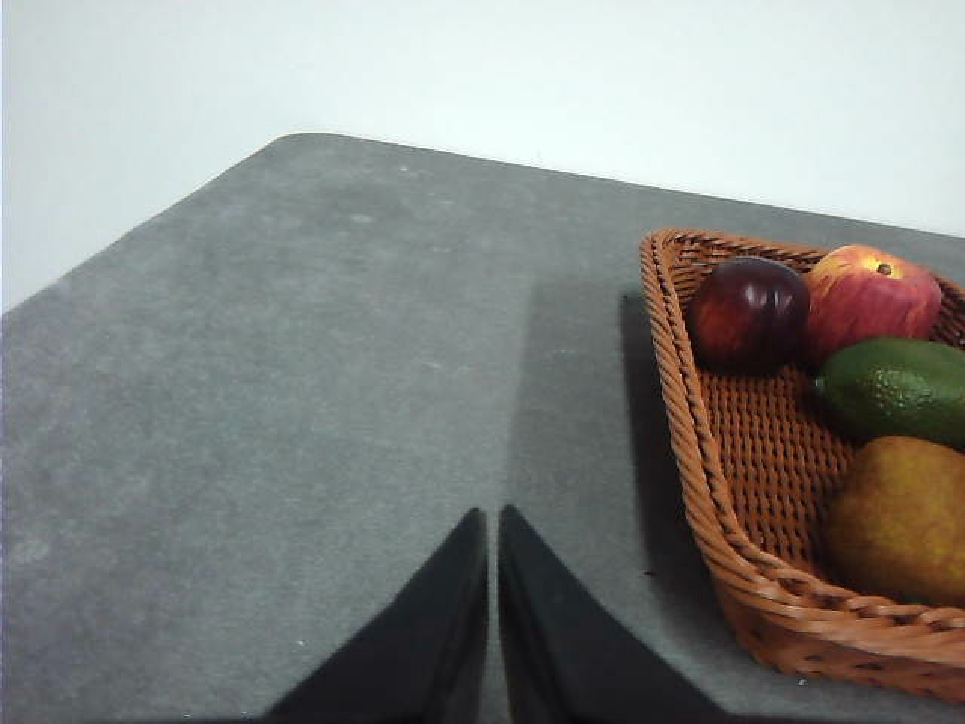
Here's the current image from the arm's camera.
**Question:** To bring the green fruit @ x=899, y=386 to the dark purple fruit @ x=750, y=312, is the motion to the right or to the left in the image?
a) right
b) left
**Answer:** b)

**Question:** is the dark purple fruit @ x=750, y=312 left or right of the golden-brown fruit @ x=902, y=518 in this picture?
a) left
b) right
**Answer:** a)

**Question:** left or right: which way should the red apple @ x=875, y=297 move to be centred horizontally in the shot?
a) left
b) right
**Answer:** a)

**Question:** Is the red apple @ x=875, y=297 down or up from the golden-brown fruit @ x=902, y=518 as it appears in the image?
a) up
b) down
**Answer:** a)

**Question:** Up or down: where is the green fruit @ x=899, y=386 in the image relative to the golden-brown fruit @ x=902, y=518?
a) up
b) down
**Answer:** a)

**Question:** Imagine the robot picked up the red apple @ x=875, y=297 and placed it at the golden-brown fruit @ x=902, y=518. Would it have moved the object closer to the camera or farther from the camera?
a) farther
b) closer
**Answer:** b)

